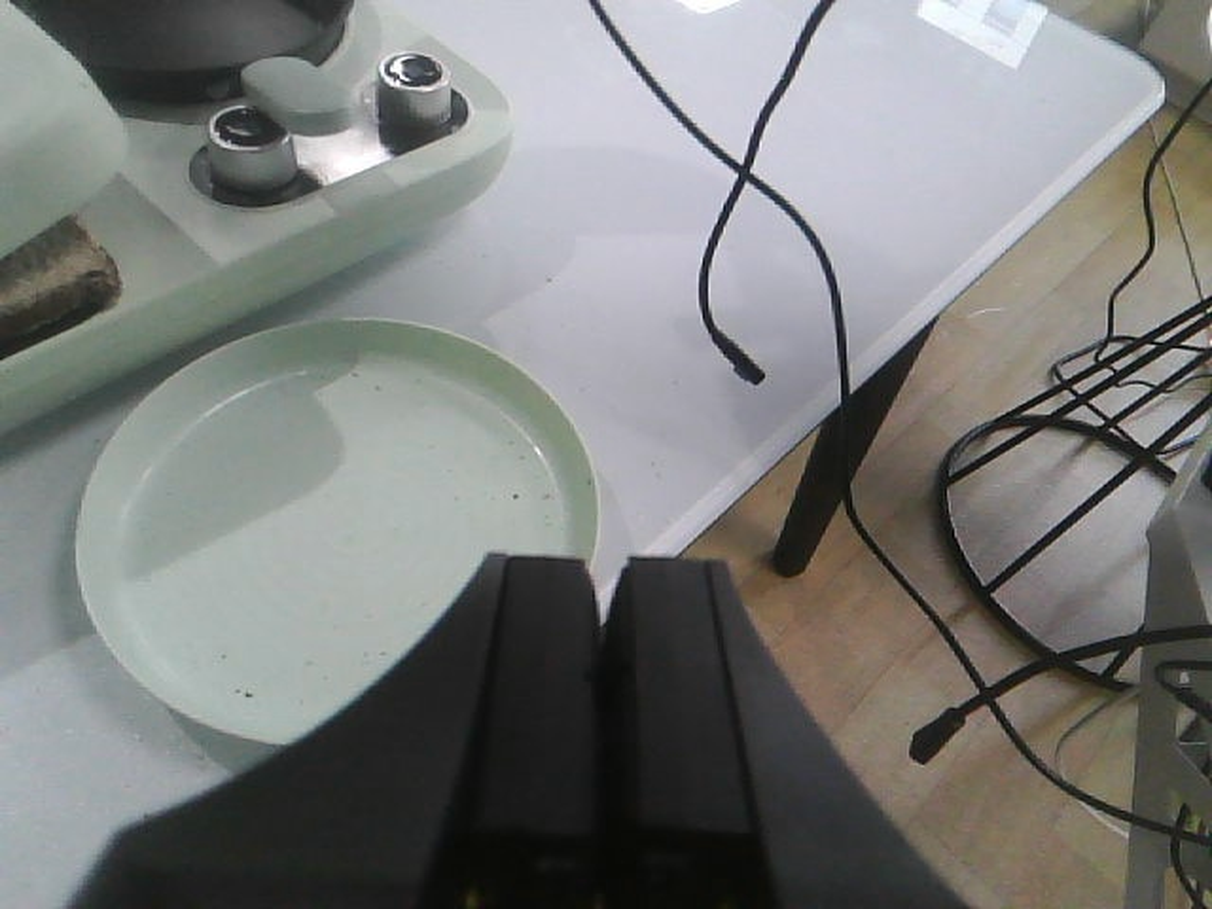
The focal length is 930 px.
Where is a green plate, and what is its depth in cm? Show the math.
Location: (305, 493)
Opposite edges: (102, 637), (527, 377)
Apparent size = √((527 − 102)² + (637 − 377)²) = 498 px
Real size ≈ 18.3 cm
Depth = focal length × real size ÷ apparent size = 930 × 18.3 ÷ 498 = 34.2 cm
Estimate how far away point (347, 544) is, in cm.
35.5
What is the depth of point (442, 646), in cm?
8.9
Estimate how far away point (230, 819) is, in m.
0.065
